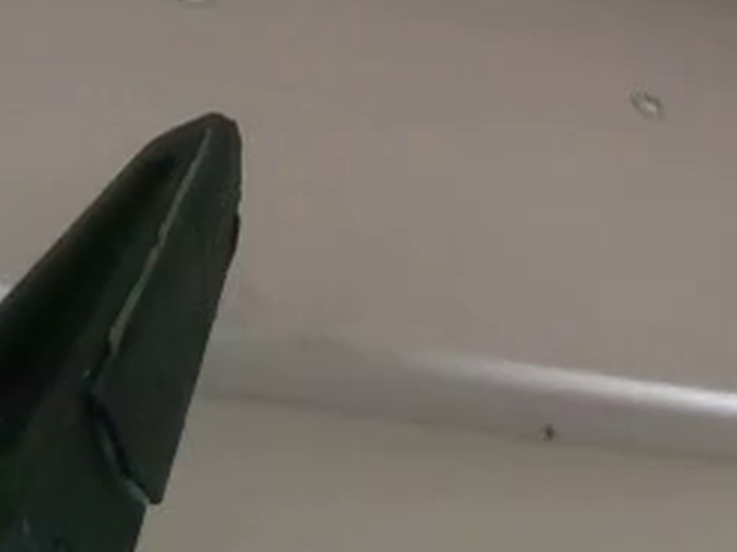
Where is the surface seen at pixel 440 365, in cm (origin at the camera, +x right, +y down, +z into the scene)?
(1.2, 1.4, 15.8)

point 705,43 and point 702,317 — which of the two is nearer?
point 702,317

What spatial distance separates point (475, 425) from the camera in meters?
0.165

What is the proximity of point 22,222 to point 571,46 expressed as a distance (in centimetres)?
12.8

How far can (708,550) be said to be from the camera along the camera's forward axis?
159mm

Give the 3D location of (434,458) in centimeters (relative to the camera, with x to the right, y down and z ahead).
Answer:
(1.1, 2.9, 16.1)

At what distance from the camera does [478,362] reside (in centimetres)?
15.9

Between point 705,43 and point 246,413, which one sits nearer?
point 246,413

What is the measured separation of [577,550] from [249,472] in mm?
52

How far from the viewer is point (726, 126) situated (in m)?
0.217

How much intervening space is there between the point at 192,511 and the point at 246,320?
2.8 cm

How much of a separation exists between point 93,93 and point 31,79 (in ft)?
0.034

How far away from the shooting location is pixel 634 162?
20.0 centimetres

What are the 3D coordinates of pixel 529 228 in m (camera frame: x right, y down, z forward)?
(0.031, -0.009, 0.181)

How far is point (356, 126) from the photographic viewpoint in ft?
0.624

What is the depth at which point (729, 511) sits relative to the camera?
164 mm

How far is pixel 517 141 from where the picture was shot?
19.7 centimetres

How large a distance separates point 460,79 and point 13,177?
0.089 meters

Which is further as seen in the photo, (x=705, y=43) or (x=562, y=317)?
(x=705, y=43)

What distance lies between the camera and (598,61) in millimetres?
223

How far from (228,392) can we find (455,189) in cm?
5.6
